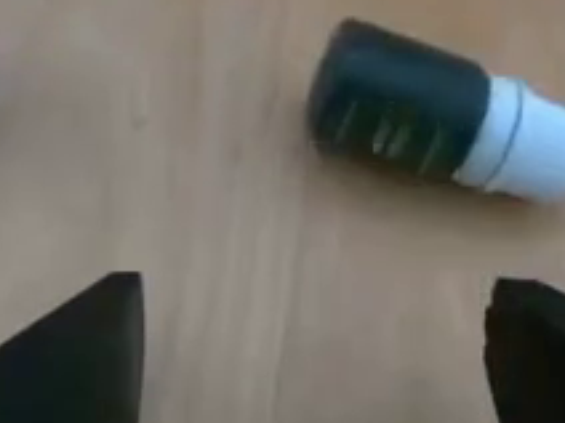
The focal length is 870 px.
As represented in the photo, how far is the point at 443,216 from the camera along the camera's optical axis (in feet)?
0.449

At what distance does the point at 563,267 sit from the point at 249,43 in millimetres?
62

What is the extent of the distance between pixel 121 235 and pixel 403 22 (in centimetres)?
7.0

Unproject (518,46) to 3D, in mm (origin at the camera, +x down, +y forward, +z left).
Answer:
(-31, 162, -44)

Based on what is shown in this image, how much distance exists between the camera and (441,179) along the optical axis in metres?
0.140

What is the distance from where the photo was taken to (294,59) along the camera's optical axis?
14.7 centimetres

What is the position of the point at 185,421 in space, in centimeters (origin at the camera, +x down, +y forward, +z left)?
(2.7, 11.0, 1.3)

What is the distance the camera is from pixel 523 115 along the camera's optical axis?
5.15 inches

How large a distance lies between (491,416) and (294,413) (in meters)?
0.028

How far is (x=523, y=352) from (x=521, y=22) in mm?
89

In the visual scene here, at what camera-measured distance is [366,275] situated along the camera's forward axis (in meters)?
0.128

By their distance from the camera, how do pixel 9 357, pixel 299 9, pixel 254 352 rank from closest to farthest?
pixel 9 357 < pixel 254 352 < pixel 299 9

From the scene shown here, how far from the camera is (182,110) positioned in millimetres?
135

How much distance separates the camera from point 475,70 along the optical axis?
13.2 centimetres

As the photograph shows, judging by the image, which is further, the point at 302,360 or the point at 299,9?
the point at 299,9

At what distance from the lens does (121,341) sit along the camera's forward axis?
8.9 cm

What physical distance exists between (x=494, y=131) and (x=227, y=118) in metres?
0.041

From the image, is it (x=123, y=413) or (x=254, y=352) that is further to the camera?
(x=254, y=352)

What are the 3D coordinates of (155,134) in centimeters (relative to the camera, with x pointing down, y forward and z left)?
(-1.2, 13.2, 2.0)

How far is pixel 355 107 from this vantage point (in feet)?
0.420

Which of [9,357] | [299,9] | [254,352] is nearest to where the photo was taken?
[9,357]
